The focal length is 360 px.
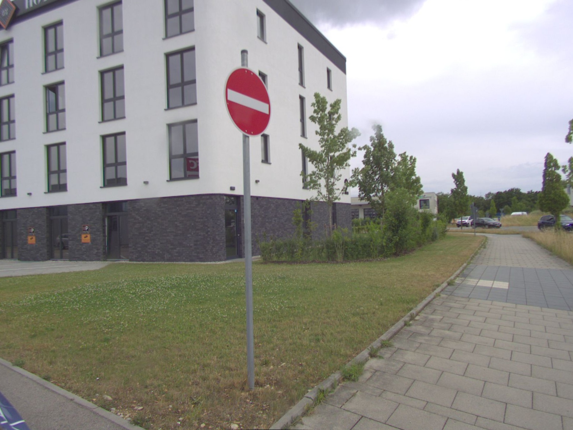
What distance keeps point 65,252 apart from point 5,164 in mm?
7027

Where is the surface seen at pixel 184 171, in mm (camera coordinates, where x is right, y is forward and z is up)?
(-4573, 15789, 1899)

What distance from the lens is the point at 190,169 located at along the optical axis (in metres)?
16.0

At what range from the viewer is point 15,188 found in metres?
19.7

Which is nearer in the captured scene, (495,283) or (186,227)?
(495,283)

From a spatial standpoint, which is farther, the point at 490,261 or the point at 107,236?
the point at 107,236

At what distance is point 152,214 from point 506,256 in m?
15.0

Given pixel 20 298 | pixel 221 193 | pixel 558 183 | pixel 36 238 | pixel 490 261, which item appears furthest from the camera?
pixel 558 183

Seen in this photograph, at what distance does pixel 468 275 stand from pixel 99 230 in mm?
16137

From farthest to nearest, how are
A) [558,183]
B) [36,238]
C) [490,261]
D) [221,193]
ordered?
1. [558,183]
2. [36,238]
3. [221,193]
4. [490,261]

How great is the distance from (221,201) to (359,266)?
22.8 ft

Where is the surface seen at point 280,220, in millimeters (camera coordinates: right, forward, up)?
(-325, 19726, -275)

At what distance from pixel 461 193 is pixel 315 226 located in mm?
29256

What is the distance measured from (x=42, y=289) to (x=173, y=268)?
4601 mm

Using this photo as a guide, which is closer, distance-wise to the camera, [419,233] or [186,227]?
[186,227]

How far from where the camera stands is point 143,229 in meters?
16.4

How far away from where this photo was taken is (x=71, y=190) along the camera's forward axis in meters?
18.1

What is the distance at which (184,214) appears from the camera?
15557 millimetres

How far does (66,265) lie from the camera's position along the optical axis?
1664 centimetres

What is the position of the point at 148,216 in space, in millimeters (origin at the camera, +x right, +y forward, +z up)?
(-6405, 16294, -73)

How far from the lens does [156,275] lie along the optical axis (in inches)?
448

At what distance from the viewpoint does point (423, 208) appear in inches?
835

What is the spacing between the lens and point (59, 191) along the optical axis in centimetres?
1854
